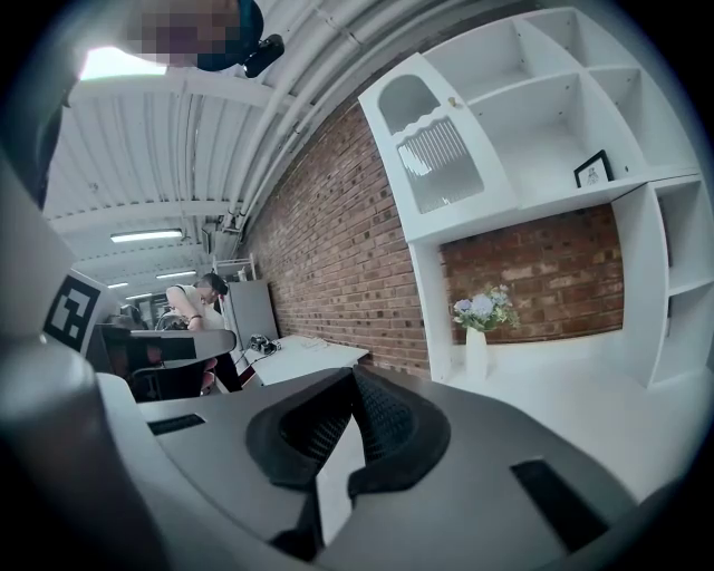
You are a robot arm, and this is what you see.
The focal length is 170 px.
is pixel (204, 243) nearer to camera compared to pixel (282, 348)
Reply YES or NO.

NO

Is pixel (430, 283) set back farther from the camera than pixel (335, 347)? Reply YES or NO.

NO

At what distance from the camera does pixel (232, 202) appear in centimeters?

Around 171 cm

